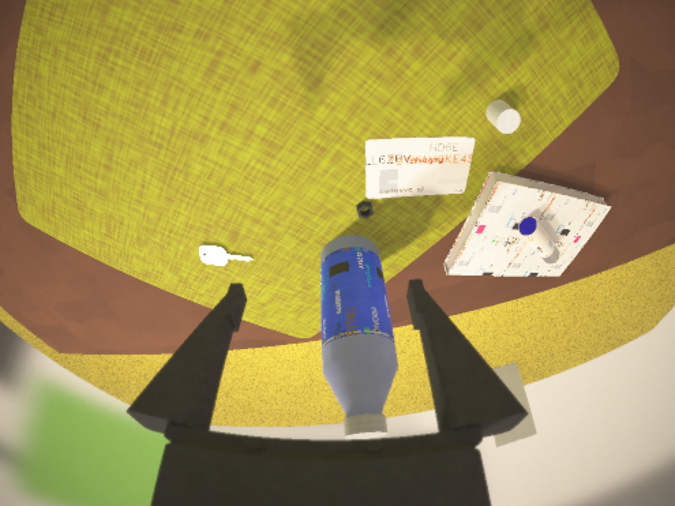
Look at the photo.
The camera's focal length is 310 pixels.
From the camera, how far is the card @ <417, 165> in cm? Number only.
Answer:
22.9
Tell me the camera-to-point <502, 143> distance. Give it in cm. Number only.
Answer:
21.4
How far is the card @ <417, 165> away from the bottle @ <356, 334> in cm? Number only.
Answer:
13.5
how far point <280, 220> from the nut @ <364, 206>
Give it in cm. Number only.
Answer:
7.4
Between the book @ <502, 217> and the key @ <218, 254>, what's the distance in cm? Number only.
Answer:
26.9
